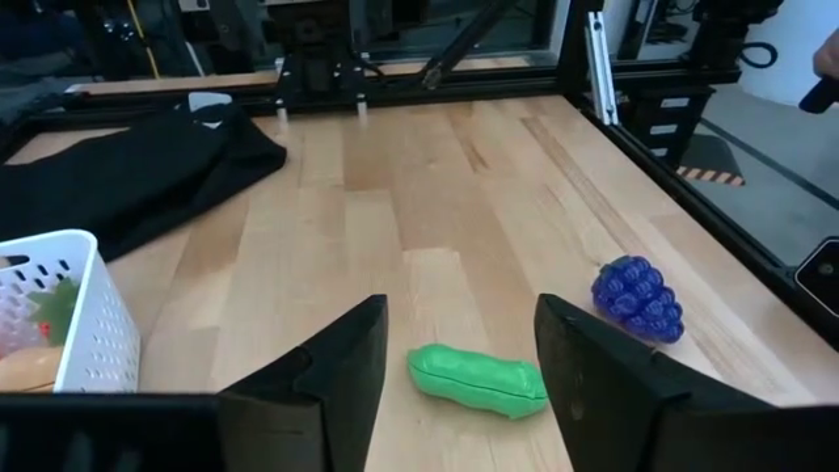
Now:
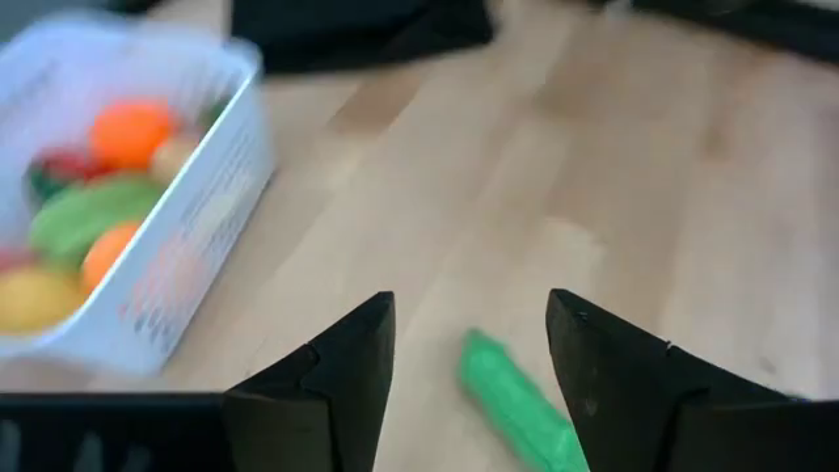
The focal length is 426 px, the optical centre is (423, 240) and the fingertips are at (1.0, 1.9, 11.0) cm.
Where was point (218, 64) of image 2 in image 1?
[54, 250]
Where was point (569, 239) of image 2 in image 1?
[429, 258]
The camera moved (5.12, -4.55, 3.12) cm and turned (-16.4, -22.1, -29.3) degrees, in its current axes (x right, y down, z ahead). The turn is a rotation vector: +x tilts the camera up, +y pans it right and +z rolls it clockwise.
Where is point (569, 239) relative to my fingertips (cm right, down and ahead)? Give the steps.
Match in image 1: (429, 258)
Lens distortion: small
With the camera's turn undone = (429, 258) rotated by (16.4, 22.1, 29.3) degrees = (621, 180)
Shift in y = 180 - 239 = -59 px
Pixels from centre = 180 - 240 = -60 px
Depth = (focal length * move down - pixels from centre * move ahead) / shift = (426 * (-4.55) - (-60) * 3.12) / (-59) = (-1938.3 - (-187.2)) / (-59) = -1751.1 / (-59) = 29.7 cm
Right of the camera = (x - centre x) * depth / focal length = (569 - 423) * 29.7 / 426 = 10.2 cm
Down from the camera = (y - centre y) * depth / focal length = (239 - 240) * 29.7 / 426 = -0.1 cm
Offset = (right, down, depth) - fingertips = (10.2, -0.1, 29.7) - (1.0, 1.9, 11.0) = (9.2, -2.0, 18.7) cm
Would closing now pinch that exact spot? no
